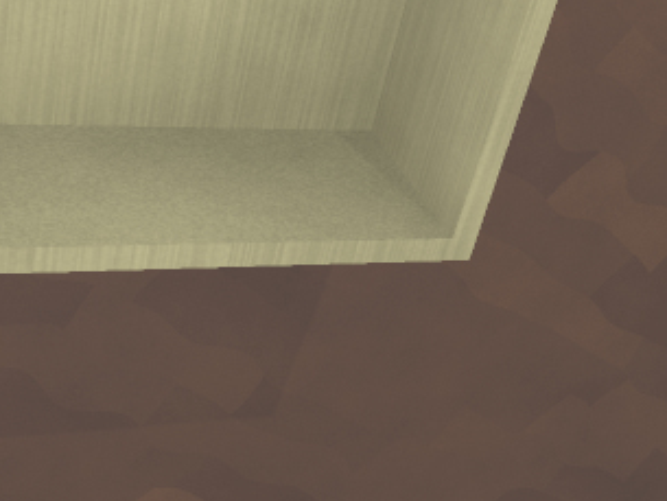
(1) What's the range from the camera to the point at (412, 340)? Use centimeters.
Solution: ~28.1 centimeters
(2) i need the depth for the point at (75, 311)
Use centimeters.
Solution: ~23.9 centimeters
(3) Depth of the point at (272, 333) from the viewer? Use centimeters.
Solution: ~26.3 centimeters
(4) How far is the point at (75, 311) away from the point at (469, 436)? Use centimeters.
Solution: ~12.2 centimeters
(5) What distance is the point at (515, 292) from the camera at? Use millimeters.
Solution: ~283 millimeters
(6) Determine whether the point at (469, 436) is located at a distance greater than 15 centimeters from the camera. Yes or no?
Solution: yes
